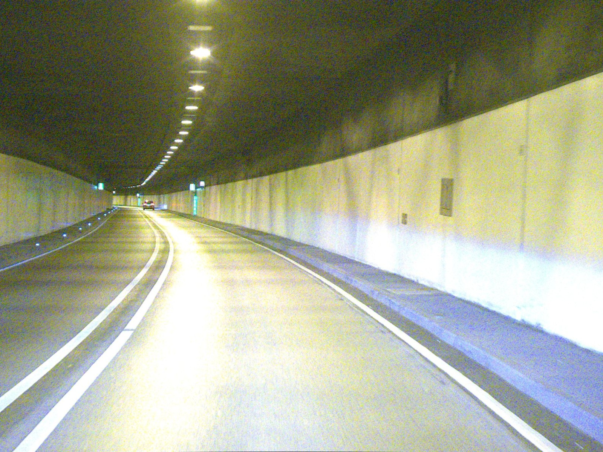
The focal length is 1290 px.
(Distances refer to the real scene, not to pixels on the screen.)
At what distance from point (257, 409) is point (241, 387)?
3.53 feet

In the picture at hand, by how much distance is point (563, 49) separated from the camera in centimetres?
1405

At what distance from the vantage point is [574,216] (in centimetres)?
1327

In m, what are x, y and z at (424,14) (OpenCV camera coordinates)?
(2.17, -3.71, 22.73)

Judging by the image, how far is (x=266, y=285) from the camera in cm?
2400

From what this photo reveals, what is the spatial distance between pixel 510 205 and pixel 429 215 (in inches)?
254

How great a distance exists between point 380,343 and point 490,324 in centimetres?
192

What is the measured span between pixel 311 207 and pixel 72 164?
57.5ft

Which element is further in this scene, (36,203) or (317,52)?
(36,203)

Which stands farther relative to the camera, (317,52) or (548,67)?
(317,52)

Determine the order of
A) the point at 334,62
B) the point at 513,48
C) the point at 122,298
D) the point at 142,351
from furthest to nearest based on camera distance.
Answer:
the point at 334,62 > the point at 122,298 > the point at 513,48 > the point at 142,351

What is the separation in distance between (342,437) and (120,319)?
843cm

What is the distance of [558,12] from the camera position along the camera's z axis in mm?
14290

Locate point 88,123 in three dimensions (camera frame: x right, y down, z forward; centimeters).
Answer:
(-957, -456, 5783)

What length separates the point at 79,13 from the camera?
23430mm

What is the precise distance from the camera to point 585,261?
12.7 meters

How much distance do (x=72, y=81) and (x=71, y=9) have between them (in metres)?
14.7

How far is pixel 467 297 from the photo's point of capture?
1886 cm

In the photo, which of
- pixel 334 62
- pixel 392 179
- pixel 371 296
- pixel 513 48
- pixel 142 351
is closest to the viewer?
pixel 142 351

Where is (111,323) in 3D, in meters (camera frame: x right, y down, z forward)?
(-2.32, 1.19, 15.78)

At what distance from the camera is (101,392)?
401 inches

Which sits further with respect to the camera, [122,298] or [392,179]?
[392,179]

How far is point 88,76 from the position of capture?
35.4m
